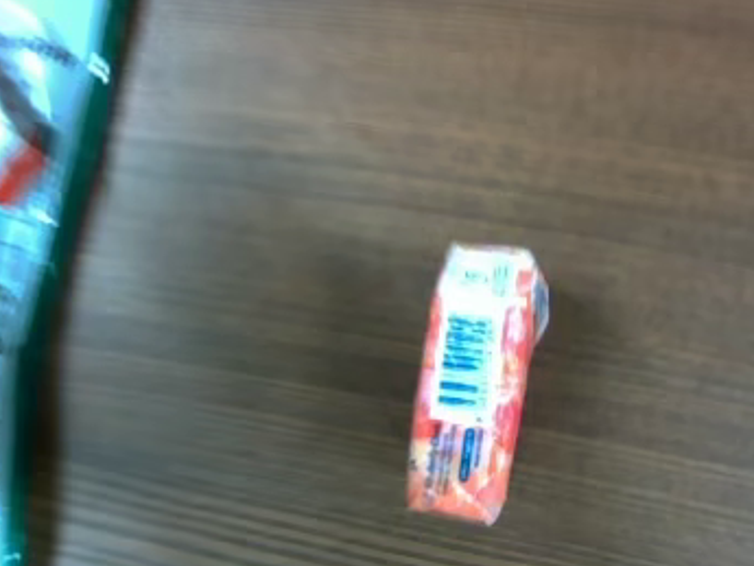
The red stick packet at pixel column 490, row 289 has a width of 28mm.
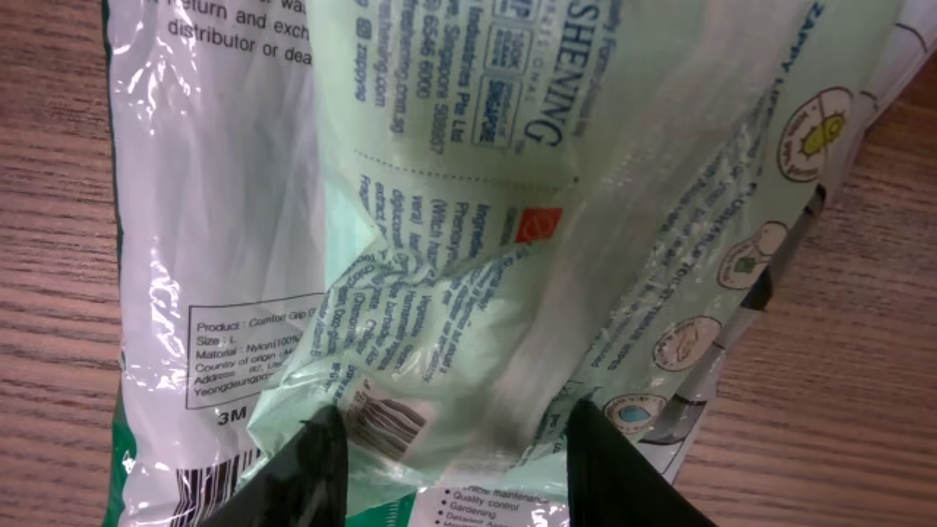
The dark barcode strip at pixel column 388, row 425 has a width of 11mm.
